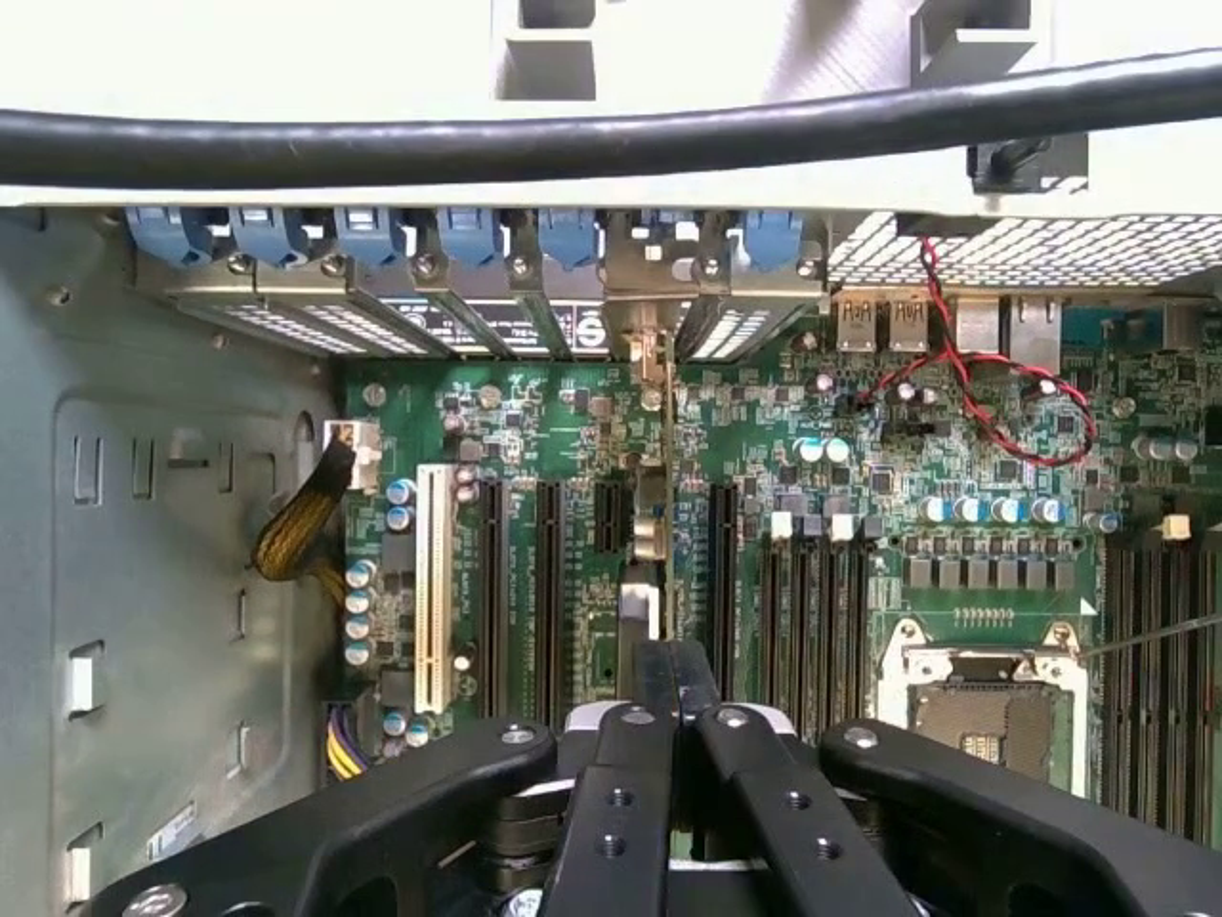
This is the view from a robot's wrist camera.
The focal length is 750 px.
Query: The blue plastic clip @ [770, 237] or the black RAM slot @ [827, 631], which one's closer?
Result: the blue plastic clip
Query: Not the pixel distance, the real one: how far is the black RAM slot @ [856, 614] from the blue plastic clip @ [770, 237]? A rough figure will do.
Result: 6 inches
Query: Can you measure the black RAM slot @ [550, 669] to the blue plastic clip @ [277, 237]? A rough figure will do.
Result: 7 inches
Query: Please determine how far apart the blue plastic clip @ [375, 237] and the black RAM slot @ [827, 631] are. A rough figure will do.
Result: 8 inches
